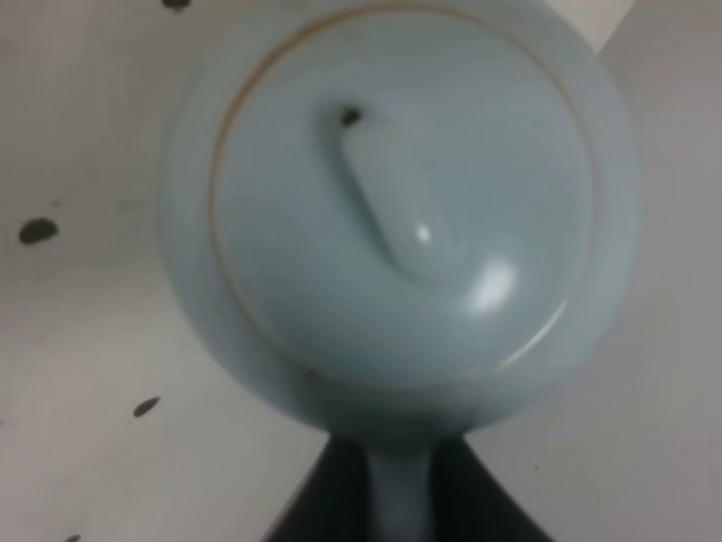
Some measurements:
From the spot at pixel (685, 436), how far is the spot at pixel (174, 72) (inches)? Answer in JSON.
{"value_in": 14.7}
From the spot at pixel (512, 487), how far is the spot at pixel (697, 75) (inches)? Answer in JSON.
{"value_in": 11.4}
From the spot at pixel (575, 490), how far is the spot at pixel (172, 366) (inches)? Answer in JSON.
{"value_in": 11.8}
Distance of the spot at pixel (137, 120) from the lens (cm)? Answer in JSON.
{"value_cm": 19.7}
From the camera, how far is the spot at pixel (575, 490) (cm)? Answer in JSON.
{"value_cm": 46.0}
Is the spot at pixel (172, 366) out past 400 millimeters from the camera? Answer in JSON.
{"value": false}
